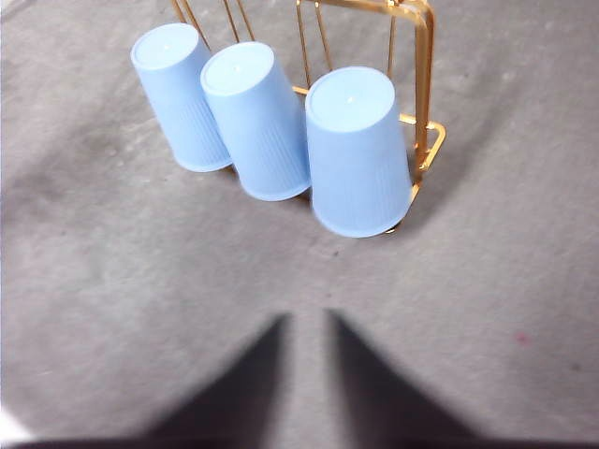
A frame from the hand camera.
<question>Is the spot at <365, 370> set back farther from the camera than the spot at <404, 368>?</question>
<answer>No.</answer>
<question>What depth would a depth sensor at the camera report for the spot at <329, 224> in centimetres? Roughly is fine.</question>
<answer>34 cm.</answer>
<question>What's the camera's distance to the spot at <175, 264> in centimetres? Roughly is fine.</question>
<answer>41 cm.</answer>
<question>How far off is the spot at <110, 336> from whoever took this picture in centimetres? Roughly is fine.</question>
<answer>39 cm.</answer>
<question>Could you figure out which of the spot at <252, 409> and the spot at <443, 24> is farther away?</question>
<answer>The spot at <443, 24>.</answer>
